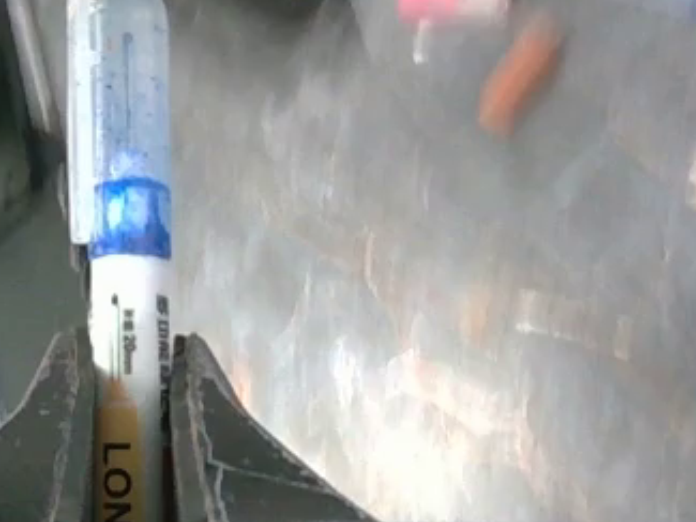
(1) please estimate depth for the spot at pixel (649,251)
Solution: roughly 0.287 meters
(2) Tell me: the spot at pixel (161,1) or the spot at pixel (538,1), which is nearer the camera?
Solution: the spot at pixel (161,1)
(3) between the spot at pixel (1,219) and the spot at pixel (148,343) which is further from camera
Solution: the spot at pixel (1,219)
